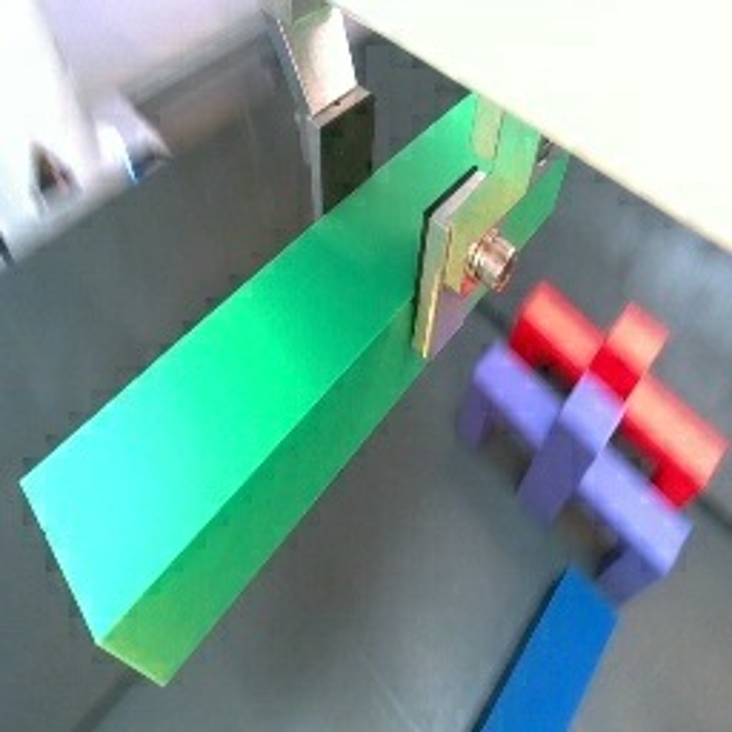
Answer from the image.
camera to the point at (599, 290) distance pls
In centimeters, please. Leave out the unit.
40.4
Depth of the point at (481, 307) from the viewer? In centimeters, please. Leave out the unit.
45.4
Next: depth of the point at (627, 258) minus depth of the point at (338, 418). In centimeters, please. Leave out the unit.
27.5
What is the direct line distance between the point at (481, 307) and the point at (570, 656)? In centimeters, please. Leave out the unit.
25.3
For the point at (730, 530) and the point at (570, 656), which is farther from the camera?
point at (730, 530)
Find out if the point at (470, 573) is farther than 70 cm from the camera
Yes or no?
No
